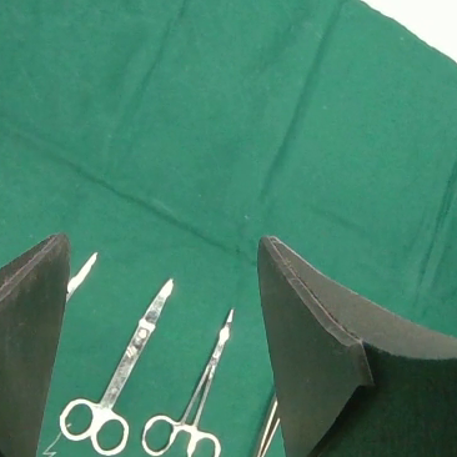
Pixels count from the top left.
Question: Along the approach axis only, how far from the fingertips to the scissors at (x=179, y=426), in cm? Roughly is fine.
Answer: 2

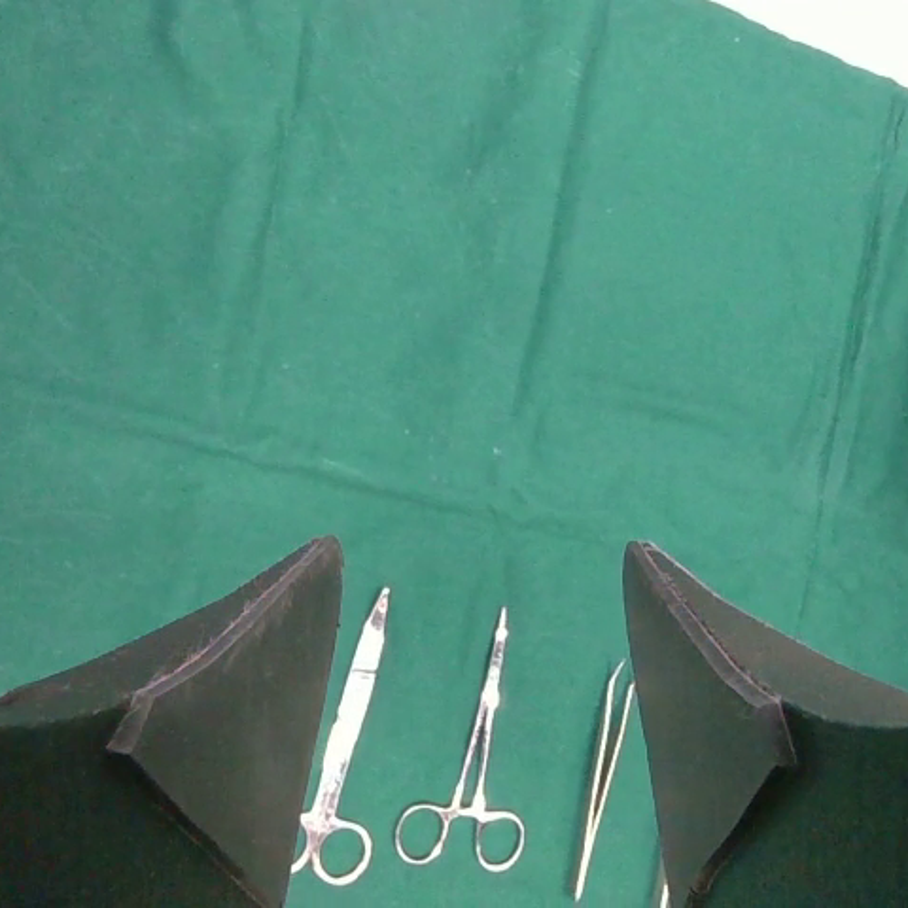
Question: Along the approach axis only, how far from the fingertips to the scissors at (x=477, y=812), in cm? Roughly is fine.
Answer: 2

